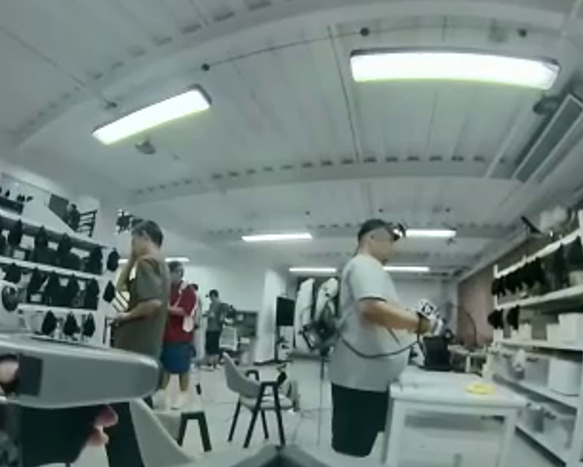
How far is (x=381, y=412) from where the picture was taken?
1211 mm

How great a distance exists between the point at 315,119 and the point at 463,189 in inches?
87.53

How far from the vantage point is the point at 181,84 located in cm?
232.7

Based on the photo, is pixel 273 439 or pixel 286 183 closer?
pixel 273 439

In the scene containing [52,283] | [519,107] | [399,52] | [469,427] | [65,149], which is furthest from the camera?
[65,149]

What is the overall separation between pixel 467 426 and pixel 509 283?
260.6 cm

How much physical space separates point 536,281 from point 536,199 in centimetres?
155.8

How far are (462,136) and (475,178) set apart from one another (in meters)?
0.561

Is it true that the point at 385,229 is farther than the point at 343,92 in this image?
No

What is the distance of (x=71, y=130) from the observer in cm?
272.8

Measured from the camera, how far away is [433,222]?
4600 millimetres

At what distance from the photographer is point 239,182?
3.763m

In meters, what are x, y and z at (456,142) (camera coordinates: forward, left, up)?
(2.718, -1.645, 0.984)

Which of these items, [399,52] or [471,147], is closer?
[399,52]

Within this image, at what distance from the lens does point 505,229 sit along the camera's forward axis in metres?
4.290

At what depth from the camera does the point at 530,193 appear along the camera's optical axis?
125.70 inches

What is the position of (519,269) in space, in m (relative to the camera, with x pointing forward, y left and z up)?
(2.717, -2.554, -0.285)

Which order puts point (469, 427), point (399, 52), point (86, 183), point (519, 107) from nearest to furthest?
point (469, 427)
point (399, 52)
point (519, 107)
point (86, 183)

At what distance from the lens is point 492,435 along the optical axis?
37.86 inches

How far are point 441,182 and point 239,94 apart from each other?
257.9cm

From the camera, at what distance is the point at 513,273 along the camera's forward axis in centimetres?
286.1

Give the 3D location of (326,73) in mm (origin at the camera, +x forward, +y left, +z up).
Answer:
(2214, -273, 1275)

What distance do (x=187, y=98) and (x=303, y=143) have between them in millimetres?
1444
